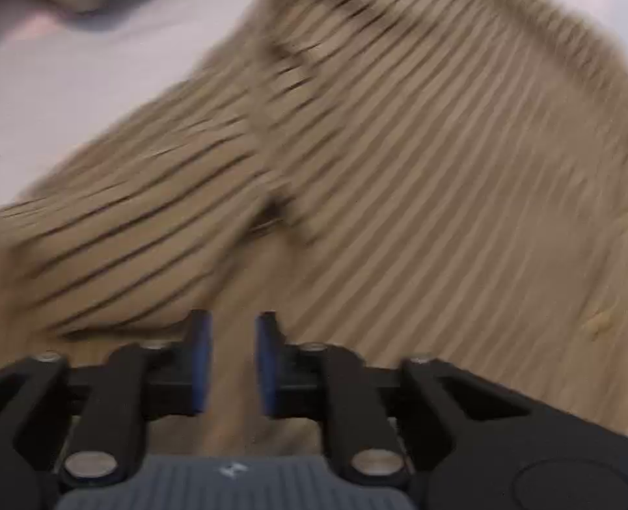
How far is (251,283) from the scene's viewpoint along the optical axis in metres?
0.223

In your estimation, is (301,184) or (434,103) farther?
(434,103)

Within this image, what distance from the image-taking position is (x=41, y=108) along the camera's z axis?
253mm

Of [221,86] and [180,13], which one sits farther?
[180,13]

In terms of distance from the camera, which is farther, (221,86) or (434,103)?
(434,103)

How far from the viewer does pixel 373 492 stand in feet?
0.180

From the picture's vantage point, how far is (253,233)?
229 mm

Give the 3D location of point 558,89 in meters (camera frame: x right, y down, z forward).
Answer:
(0.203, -0.126, 0.343)

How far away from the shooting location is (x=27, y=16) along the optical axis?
0.911 ft

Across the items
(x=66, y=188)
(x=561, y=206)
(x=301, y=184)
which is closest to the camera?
(x=66, y=188)

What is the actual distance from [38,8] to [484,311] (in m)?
0.362

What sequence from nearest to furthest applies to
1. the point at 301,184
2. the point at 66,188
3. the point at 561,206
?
the point at 66,188 < the point at 301,184 < the point at 561,206

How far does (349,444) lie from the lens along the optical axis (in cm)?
6.5

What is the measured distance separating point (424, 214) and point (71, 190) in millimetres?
186

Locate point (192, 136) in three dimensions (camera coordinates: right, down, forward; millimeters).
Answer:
(-59, -58, 230)

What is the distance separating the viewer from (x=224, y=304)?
215 mm

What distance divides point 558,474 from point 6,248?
0.725 feet

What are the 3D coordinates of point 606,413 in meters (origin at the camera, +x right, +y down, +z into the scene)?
(0.177, 0.096, 0.241)

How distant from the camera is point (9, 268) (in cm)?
19.0

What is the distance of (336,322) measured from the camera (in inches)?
9.06

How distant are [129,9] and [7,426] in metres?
0.322

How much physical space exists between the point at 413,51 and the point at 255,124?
143mm

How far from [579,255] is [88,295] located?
28.1 cm
